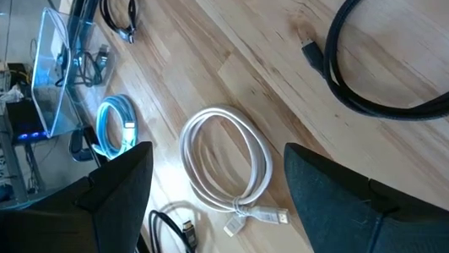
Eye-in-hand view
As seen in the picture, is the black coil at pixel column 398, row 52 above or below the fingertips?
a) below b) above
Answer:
b
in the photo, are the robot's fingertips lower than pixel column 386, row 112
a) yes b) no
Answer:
a
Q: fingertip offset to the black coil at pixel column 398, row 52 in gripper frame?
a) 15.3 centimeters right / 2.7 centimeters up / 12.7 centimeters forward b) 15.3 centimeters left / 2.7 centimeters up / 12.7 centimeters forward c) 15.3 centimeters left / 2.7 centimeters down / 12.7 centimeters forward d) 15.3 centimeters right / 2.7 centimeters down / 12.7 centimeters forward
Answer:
a
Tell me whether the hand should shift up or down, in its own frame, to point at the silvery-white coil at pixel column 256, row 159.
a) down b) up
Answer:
a
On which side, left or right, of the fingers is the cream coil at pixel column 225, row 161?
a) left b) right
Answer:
b
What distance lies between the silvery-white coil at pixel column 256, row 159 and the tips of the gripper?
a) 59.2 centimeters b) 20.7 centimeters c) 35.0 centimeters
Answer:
b
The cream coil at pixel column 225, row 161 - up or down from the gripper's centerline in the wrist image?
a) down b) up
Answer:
a
